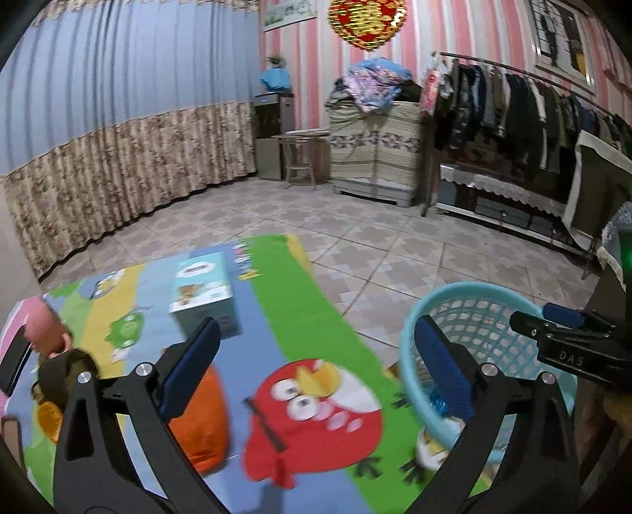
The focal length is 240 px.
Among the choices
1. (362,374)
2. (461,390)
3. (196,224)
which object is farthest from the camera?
(196,224)

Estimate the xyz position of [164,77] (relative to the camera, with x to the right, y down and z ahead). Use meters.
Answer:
(-1.448, -1.665, 1.540)

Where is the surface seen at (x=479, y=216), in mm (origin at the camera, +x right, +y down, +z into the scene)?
(1297, -281, 1607)

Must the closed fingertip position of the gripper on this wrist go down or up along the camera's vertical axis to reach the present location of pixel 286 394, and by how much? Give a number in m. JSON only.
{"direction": "down", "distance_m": 0.094}

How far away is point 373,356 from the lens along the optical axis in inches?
9.08

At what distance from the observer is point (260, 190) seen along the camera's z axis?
7.781ft

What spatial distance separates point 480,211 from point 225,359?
2007mm

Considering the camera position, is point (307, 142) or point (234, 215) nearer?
point (234, 215)

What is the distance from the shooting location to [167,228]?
1686mm

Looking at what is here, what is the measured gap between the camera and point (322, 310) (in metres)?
0.293

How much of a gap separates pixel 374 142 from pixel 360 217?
638 millimetres

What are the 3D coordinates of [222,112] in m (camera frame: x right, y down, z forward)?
(-1.031, -1.528, 2.231)

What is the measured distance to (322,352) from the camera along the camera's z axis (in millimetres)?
236

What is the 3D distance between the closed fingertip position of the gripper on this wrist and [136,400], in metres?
0.099

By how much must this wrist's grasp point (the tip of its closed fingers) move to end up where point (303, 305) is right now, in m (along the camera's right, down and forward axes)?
(-0.015, 0.032, 0.169)

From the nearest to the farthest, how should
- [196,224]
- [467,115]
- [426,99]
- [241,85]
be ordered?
[467,115]
[426,99]
[196,224]
[241,85]

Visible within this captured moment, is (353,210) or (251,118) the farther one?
(251,118)

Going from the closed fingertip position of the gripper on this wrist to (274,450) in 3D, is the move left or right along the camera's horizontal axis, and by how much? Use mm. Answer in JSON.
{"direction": "left", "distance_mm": 33}

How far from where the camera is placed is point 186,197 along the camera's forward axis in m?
2.347

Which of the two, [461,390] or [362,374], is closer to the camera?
[461,390]

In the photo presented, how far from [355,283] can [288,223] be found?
0.764 metres

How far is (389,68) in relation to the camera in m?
1.517

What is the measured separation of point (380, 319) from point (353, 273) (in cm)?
31.3

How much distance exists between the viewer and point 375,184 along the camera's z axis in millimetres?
1930

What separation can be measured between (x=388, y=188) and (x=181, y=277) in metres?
1.867

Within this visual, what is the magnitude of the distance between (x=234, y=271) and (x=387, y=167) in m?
1.753

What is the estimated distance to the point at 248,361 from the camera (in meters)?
0.223
